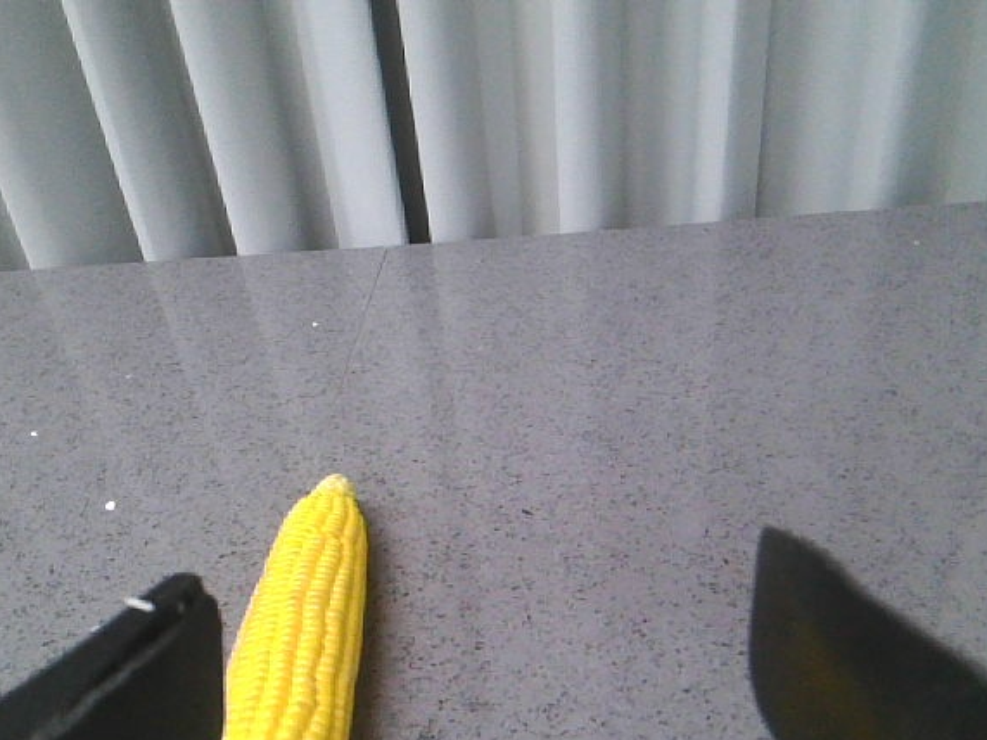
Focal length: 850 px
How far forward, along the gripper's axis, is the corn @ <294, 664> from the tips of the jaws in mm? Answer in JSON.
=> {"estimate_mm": 160}
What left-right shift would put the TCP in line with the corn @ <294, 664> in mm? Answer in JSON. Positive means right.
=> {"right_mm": -70}
